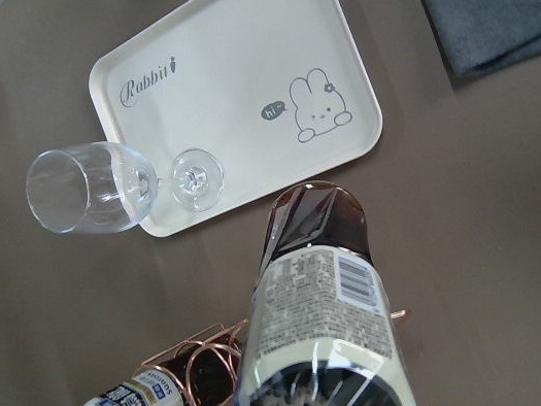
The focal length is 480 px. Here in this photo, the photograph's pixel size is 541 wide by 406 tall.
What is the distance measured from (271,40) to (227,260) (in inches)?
9.49

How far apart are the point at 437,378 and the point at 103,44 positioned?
524 mm

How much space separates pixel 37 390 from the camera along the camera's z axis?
676 mm

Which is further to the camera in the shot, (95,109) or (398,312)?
(95,109)

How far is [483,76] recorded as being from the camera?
420mm

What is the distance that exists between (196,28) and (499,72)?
311 millimetres

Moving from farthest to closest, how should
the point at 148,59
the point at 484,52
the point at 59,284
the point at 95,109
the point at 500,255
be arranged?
the point at 59,284
the point at 95,109
the point at 148,59
the point at 500,255
the point at 484,52

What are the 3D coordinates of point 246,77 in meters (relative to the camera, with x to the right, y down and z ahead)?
(-0.025, -0.132, 0.508)

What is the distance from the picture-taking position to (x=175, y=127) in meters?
0.547

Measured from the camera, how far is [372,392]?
0.473 feet

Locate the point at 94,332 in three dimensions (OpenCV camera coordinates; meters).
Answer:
(-0.230, 0.169, 0.625)

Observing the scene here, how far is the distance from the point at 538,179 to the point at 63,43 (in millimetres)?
553

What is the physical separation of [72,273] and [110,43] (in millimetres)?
295

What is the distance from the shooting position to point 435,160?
442 mm

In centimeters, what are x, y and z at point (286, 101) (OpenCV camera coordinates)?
(1.7, -10.4, 49.3)

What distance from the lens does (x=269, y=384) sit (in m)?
0.150

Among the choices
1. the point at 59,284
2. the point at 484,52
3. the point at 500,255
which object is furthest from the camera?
the point at 59,284

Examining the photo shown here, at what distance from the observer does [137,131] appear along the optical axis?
1.864 ft

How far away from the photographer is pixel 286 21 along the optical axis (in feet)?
1.590

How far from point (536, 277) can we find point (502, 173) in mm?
98

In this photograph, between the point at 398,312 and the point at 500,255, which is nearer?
the point at 500,255

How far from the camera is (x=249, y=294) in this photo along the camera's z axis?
1.746ft

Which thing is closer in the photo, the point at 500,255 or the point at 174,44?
the point at 500,255
